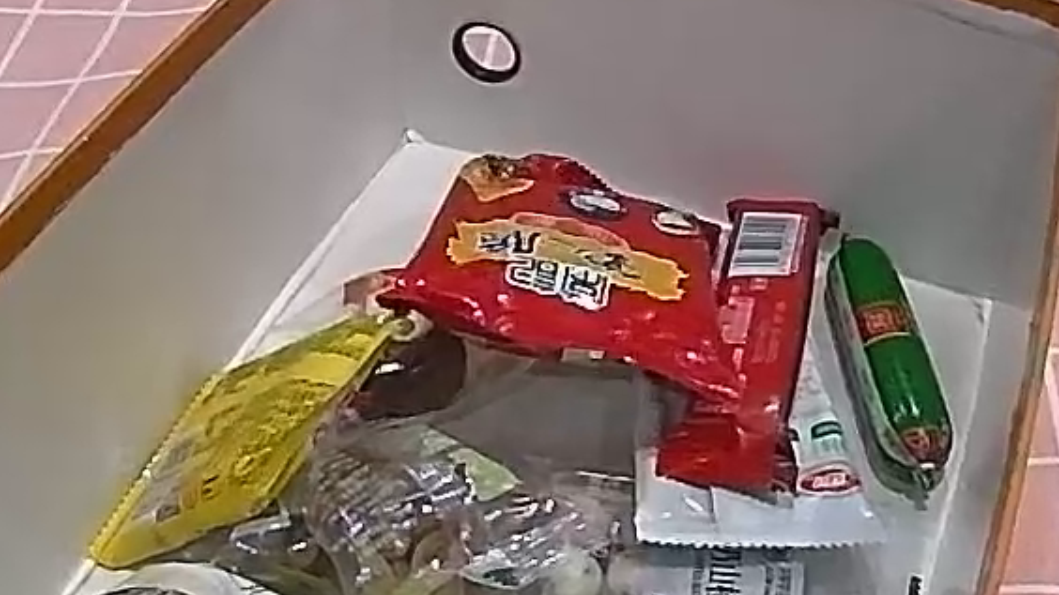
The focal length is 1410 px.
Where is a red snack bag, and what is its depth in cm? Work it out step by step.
Pixel: (541, 258)
Edge pixels: (437, 218), (718, 317)
Span in the image = √((718 - 437)² + (317 - 218)²) = 298 px
Real span ≈ 7.9 cm
Depth = focal length × real span / span in the image = 1410 × 7.9 / 298 = 37.4 cm
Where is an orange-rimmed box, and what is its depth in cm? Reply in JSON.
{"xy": [708, 55], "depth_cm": 41.0}
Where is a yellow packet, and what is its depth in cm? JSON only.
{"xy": [228, 460], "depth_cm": 33.4}
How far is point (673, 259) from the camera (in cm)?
38.2
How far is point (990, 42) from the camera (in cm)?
36.4
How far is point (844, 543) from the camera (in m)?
0.337
